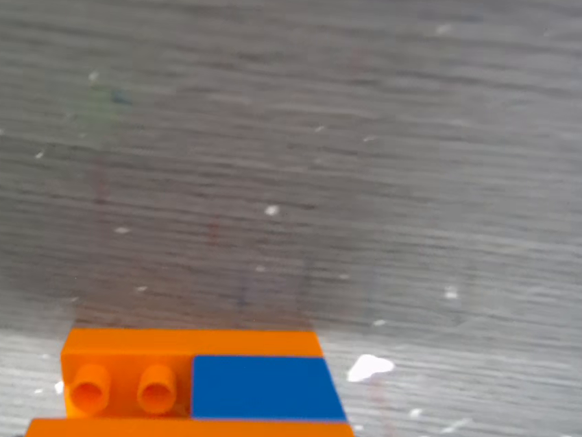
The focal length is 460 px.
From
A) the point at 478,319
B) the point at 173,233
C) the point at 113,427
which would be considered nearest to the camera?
the point at 113,427

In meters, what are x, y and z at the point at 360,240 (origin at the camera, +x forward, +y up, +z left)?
(0.113, -0.005, -0.015)

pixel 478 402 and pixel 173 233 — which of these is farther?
pixel 478 402

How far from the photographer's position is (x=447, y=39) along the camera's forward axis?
0.330 feet

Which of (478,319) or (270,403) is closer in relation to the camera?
(270,403)

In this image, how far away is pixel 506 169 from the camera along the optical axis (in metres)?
0.113

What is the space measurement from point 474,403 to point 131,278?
9.5cm

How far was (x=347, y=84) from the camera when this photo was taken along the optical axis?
0.100m

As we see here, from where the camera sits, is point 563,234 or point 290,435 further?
point 563,234

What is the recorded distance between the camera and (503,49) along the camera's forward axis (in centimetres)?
10.3

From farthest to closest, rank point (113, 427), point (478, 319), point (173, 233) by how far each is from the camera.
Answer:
point (478, 319) > point (173, 233) > point (113, 427)

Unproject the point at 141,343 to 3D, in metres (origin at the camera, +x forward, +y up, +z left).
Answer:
(0.107, -0.028, 0.036)

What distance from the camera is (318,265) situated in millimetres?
114

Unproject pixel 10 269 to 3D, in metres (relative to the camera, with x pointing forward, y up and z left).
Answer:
(0.102, -0.012, 0.068)

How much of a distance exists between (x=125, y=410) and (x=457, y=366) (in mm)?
84

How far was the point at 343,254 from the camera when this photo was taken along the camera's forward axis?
0.114 m

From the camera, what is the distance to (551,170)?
11.4cm

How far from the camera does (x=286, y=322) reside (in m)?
0.118

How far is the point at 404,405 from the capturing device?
0.132 meters

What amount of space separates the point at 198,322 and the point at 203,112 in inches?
1.93

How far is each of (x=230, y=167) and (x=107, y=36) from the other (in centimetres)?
3.7

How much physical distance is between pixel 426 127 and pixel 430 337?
1.97 inches

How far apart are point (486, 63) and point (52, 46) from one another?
90 mm
